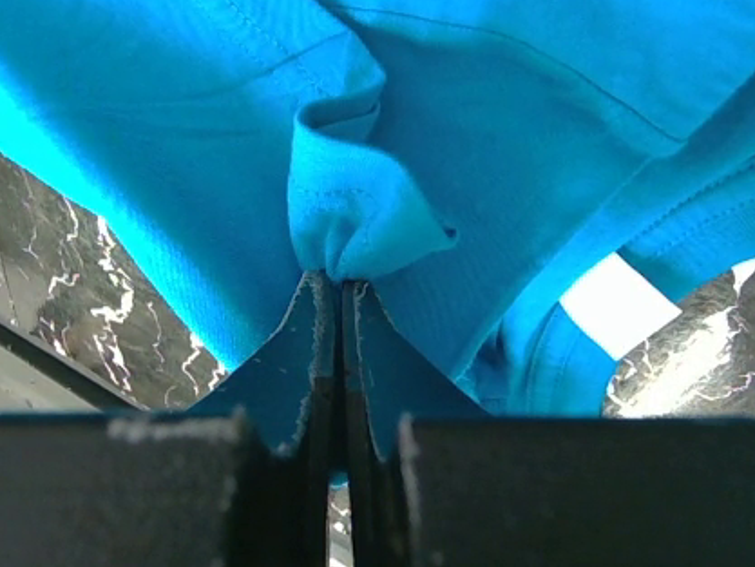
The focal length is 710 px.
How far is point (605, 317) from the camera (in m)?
0.186
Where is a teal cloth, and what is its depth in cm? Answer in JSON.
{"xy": [446, 28], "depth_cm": 15.3}
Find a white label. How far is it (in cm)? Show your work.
Pixel: (612, 303)
Edge pixels: (584, 273), (647, 336)
Span in the image = sqrt((647 - 584)^2 + (336 - 273)^2) = 89 px
Actual span ≈ 2.4 cm
Distance from the camera = focal length * actual span / span in the image = 710 * 2.4 / 89 = 19.1 cm
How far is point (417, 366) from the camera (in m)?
0.093
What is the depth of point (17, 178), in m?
0.315
